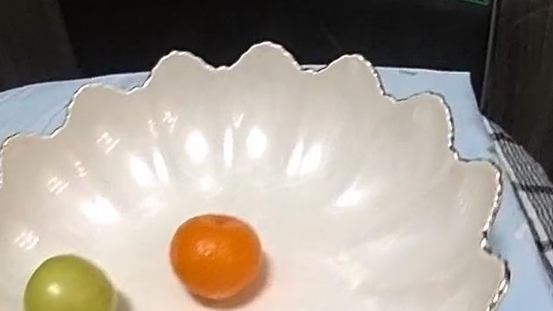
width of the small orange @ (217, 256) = 4.5 centimeters
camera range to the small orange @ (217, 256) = 26.1 centimeters
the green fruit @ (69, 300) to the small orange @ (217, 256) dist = 7.5 centimeters
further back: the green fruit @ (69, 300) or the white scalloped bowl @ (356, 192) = The white scalloped bowl
